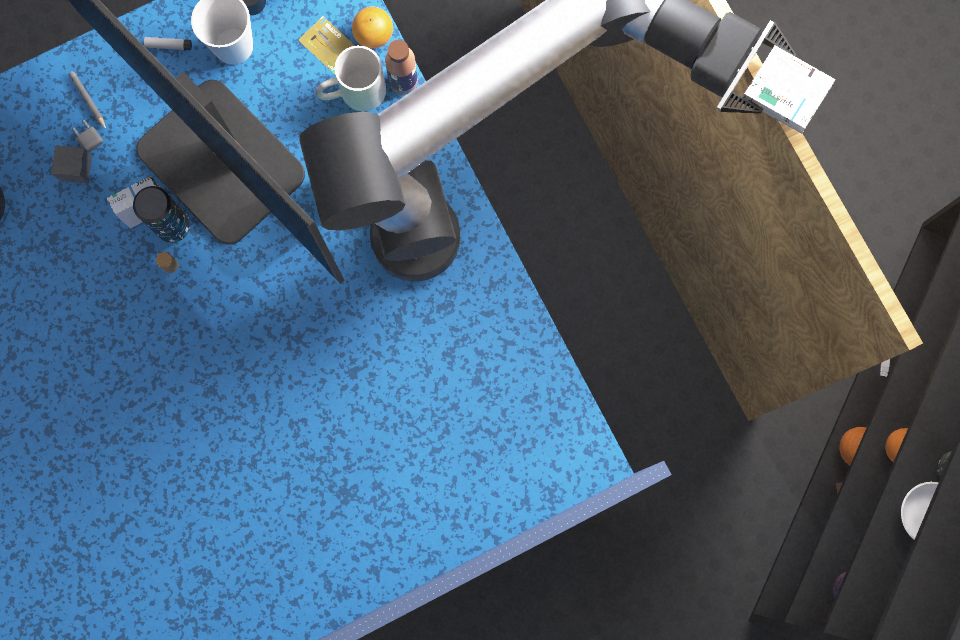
In terms of distance to the camera, which is greater: the box near column 789, row 89 or pixel column 858, row 586?
pixel column 858, row 586
I'd like to know the distance between the mug near column 357, row 79 and the cup near column 224, row 29. [m]
0.22
How far away from the viewer does the mug near column 357, row 79 sit? [m]
2.01
Report the depth value at the cup near column 224, row 29. [m]
2.02
